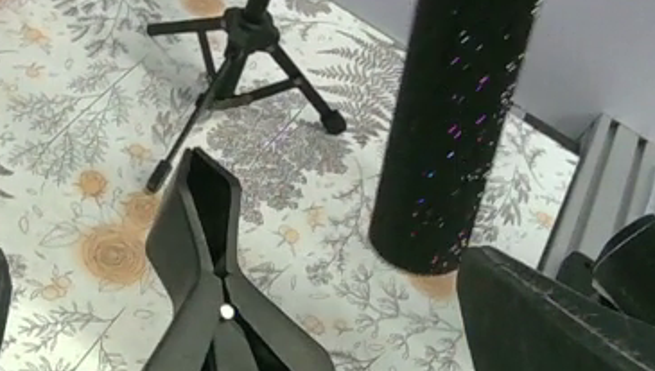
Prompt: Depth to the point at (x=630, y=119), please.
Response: 76.6cm.

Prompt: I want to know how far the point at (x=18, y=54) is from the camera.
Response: 53.8cm.

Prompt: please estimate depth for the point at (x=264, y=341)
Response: 19.7cm.

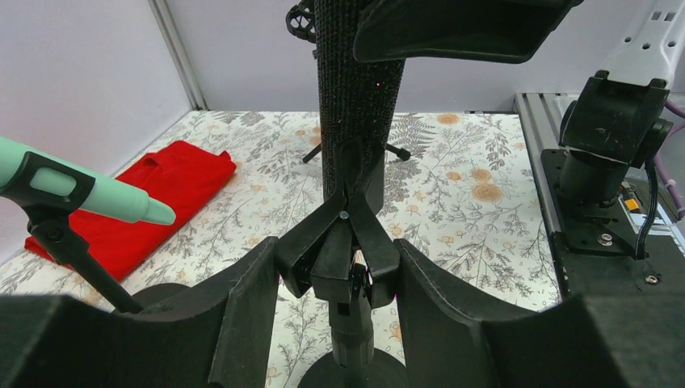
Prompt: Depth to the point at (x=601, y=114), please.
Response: 34.9cm.

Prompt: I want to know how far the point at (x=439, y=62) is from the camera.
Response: 68.4cm.

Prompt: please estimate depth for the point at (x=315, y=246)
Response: 13.0cm.

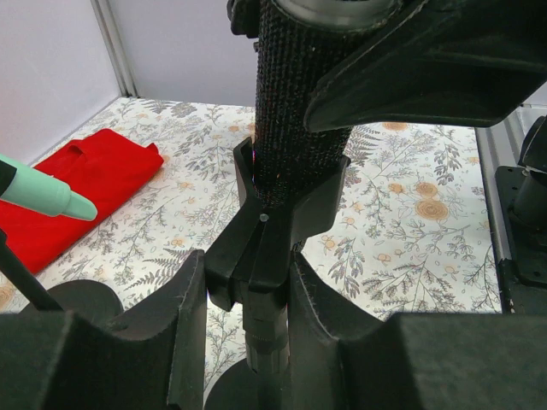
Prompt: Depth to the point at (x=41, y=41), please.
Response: 63.4cm.

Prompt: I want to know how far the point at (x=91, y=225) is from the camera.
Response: 47.3cm.

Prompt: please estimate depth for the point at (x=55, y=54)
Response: 66.9cm.

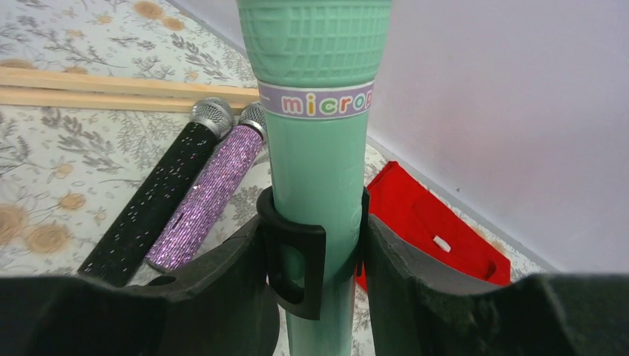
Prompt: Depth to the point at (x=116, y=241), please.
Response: 27.5cm.

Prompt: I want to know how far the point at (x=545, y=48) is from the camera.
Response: 35.3cm.

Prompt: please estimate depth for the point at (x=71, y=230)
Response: 29.6cm.

